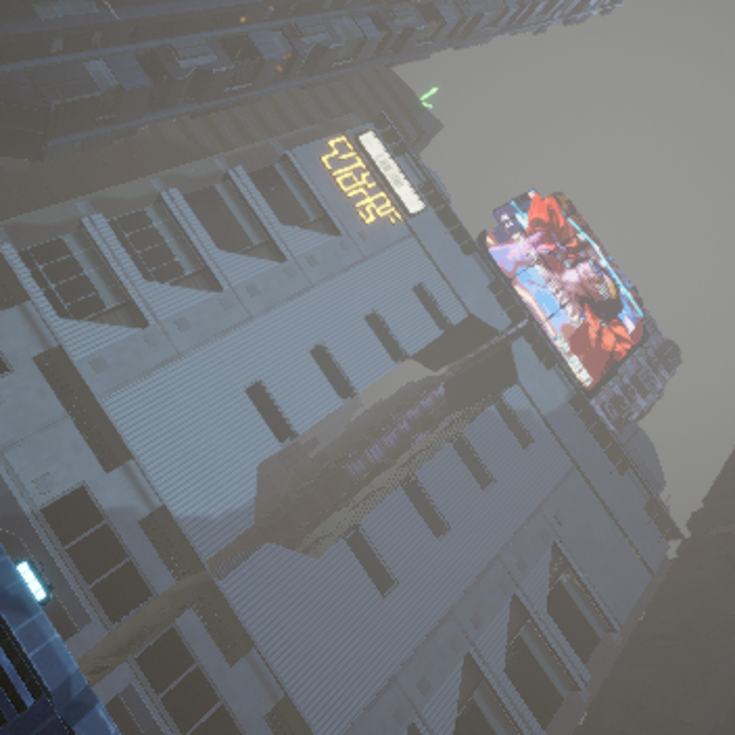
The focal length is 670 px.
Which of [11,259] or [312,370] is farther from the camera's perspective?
[312,370]

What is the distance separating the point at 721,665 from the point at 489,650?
22592mm

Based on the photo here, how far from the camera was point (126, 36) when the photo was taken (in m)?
47.0

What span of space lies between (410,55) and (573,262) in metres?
28.5

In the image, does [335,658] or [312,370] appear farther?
[312,370]

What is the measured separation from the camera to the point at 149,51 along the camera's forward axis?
48.9 meters

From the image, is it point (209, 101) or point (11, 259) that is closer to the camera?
point (11, 259)

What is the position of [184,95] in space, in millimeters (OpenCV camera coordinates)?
(-14369, -21916, 52710)

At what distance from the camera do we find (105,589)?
139 feet

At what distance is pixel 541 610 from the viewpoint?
54.3 m

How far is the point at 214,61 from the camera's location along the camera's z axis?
167 ft

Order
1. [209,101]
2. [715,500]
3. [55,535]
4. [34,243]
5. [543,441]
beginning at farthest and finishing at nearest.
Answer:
[715,500]
[543,441]
[209,101]
[34,243]
[55,535]

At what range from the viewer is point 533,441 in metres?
59.7

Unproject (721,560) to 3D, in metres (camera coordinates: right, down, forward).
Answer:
(34.45, 18.40, 64.24)

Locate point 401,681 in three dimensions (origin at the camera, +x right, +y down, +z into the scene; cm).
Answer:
(267, 2045, 4778)

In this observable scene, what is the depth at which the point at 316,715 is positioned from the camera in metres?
44.9

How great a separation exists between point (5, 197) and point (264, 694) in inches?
1806

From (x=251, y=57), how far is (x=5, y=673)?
48.2 metres

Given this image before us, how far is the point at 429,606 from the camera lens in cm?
5029

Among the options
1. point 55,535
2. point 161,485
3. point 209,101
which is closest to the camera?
point 55,535

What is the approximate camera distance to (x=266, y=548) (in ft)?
153

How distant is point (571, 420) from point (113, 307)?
1583 inches

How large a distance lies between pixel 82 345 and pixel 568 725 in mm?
46379
